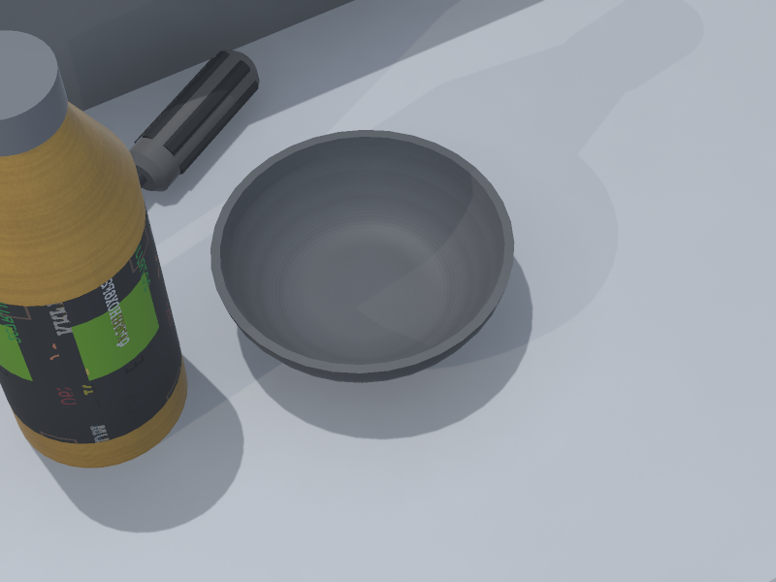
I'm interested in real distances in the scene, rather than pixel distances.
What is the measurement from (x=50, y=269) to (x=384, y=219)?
154 mm

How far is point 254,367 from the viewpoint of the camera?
518 millimetres

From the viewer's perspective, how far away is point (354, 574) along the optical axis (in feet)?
1.557

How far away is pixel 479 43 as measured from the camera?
1.957ft

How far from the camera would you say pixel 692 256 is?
0.537m

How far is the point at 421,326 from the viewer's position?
0.520 meters

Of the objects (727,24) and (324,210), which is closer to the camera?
(324,210)

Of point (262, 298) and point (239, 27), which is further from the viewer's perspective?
point (239, 27)

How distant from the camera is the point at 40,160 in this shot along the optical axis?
0.403 m

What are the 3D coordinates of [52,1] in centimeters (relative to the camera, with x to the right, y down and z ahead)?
(-11.1, -9.6, 53.9)

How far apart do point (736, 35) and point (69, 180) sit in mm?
286

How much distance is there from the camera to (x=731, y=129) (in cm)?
56.9

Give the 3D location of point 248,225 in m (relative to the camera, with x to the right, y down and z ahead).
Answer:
(-0.045, -0.021, 0.527)

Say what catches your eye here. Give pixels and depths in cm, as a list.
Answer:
- screwdriver [193,119]: 55.5 cm

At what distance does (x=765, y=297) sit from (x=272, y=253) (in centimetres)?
16.1

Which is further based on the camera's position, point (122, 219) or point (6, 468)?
point (6, 468)

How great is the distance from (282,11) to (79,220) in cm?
20.5

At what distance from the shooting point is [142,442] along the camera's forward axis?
0.495m
